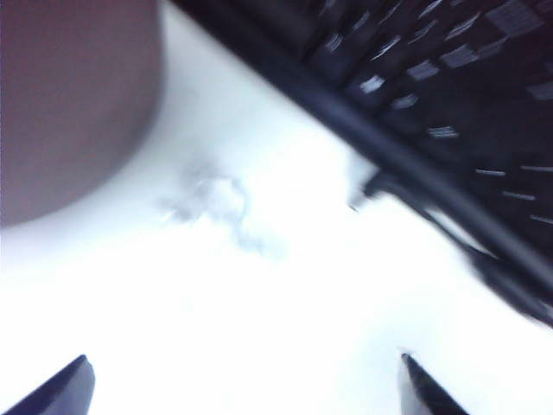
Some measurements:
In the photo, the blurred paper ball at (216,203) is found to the left of the gripper.
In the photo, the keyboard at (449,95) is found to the right of the gripper.
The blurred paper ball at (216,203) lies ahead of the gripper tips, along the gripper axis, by 11 centimeters.
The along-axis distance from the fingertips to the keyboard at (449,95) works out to 14 centimeters.
